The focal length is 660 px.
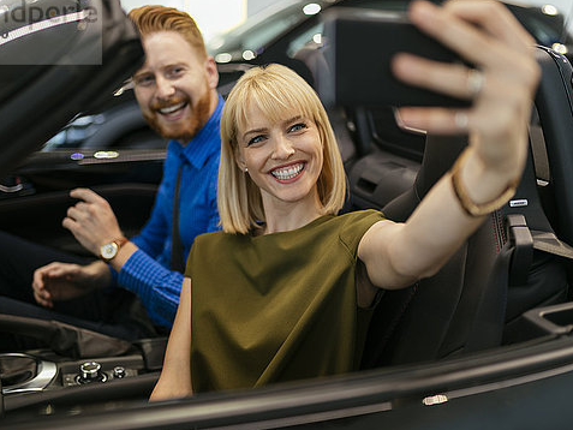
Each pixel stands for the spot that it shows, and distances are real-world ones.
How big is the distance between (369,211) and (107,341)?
31.9 inches

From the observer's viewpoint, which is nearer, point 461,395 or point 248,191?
point 461,395

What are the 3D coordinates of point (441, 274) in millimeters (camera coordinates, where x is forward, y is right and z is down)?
(1147, 271, 104)

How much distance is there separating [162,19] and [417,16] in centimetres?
122

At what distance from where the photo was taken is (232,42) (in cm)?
407

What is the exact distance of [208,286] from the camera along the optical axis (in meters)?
1.24

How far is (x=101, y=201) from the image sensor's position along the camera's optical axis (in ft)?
5.72

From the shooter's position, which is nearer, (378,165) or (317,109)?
(317,109)

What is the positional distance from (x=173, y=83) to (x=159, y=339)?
2.19ft

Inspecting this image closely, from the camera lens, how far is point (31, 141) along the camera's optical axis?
727 mm

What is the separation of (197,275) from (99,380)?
0.39 m

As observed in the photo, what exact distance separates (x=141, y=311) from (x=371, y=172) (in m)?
0.88

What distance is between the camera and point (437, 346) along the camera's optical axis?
1.10 m

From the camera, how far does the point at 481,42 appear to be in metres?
0.60

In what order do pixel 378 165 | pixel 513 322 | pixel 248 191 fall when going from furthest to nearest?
pixel 378 165
pixel 248 191
pixel 513 322

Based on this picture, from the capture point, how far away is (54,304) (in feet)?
6.20

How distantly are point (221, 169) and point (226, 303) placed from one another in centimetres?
27

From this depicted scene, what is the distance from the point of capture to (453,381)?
79 centimetres

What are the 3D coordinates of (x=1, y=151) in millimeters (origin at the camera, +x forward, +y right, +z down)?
(708, -309, -68)

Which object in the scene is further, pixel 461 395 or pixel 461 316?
pixel 461 316

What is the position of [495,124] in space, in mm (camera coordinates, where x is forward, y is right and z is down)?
(637, 202, -88)

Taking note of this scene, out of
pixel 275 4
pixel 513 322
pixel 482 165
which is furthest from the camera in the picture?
pixel 275 4

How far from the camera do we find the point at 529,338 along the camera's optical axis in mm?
922
